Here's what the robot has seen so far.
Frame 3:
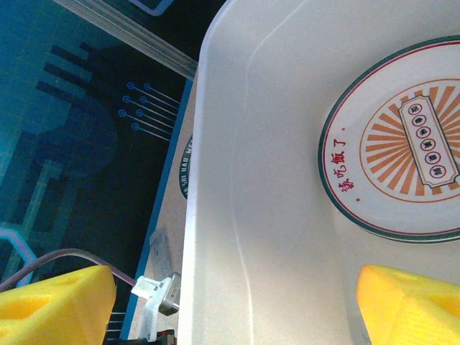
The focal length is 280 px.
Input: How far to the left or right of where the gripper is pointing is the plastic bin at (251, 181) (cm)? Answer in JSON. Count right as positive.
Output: {"right_cm": 1.5}
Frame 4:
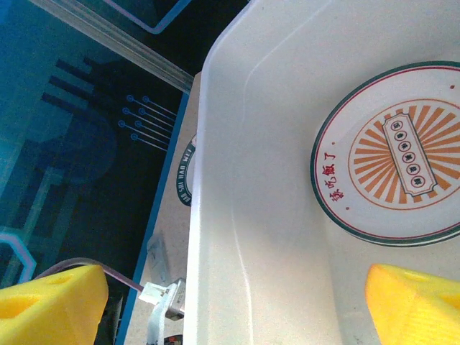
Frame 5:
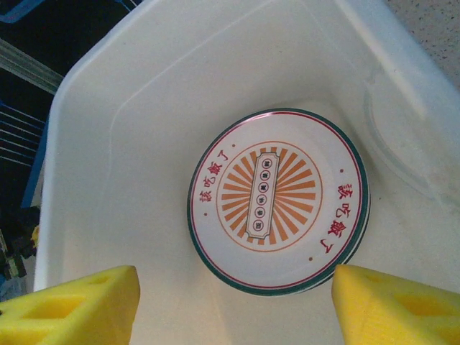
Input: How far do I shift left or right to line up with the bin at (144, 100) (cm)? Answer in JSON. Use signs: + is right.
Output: {"right_cm": -8.6}
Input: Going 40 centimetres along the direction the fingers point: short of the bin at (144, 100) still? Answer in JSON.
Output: {"answer": false}
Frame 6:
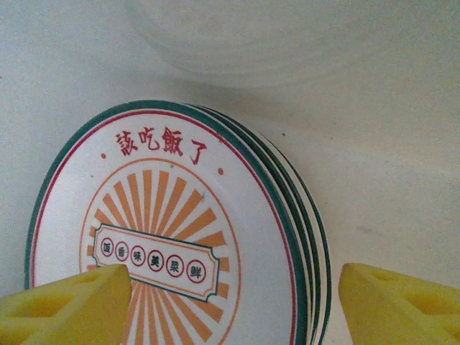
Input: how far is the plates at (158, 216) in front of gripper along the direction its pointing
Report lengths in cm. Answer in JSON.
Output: {"answer_cm": 5.4}
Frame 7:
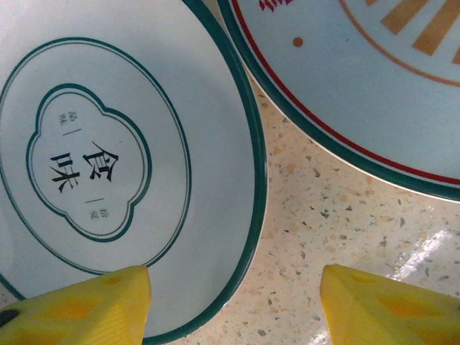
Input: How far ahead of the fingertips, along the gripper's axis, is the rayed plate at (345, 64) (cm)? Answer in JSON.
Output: {"answer_cm": 2.8}
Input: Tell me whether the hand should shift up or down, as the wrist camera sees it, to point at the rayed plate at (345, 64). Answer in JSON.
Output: {"answer": "up"}
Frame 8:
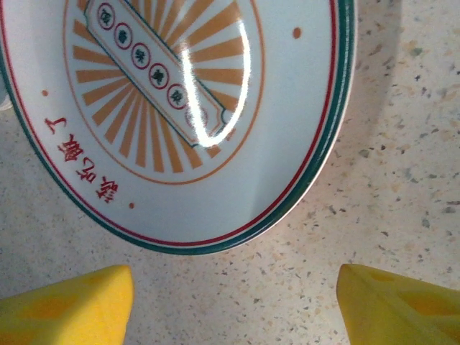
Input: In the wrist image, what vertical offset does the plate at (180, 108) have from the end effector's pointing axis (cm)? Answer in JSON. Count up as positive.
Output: {"up_cm": 4.3}
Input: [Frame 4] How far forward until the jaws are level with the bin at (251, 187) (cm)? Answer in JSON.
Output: {"answer_cm": 15.5}
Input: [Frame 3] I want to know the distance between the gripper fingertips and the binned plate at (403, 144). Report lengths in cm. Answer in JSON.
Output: {"answer_cm": 22.7}
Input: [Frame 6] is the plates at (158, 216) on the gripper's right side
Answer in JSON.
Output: {"answer": false}
